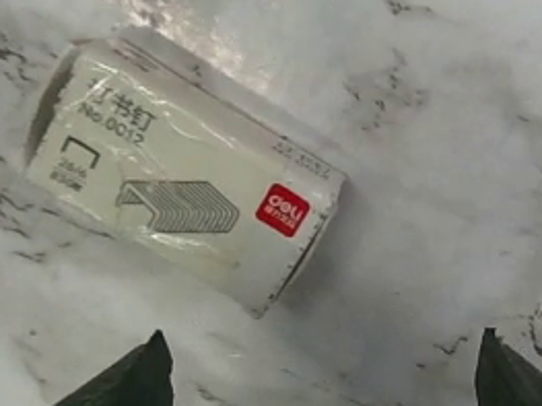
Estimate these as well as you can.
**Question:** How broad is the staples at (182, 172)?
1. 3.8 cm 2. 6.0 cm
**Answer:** 1

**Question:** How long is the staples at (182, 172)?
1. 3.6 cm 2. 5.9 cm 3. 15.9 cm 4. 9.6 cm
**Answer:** 2

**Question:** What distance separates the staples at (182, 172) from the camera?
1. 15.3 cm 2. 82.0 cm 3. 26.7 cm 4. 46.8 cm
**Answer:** 1

